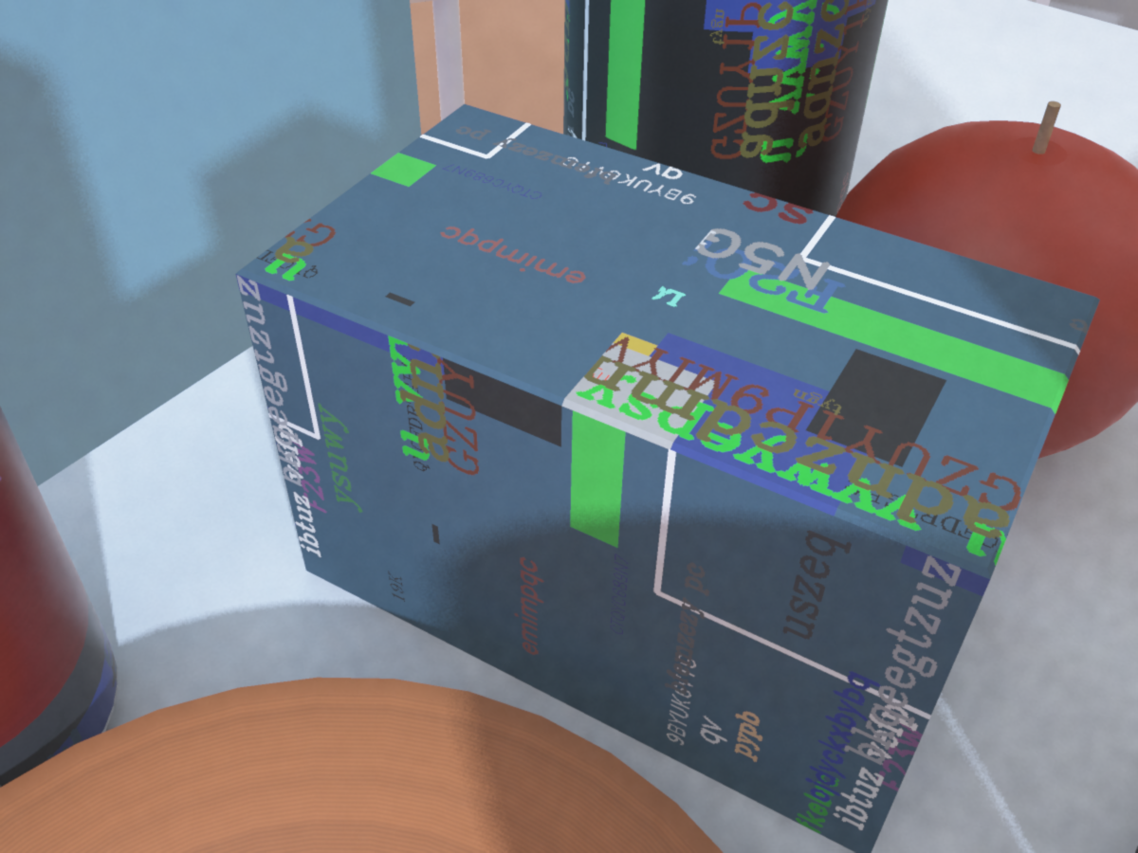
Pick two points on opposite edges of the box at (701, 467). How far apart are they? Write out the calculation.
Actual span ≈ 12.1 cm
Edges: (238, 285), (989, 580)
Span in the image = sqrt((989 - 238)^2 + (580 - 285)^2) = 807 px
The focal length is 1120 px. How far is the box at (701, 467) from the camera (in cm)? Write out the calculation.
Depth = focal length * actual span / span in the image = 1120 * 12.1 / 807 = 16.8 cm
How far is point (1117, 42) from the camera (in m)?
0.419
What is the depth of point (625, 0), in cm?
23.4
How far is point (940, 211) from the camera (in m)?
0.220
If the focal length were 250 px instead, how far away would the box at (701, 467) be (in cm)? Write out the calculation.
Depth = focal length * actual span / span in the image = 250 * 12.1 / 807 = 3.7 cm
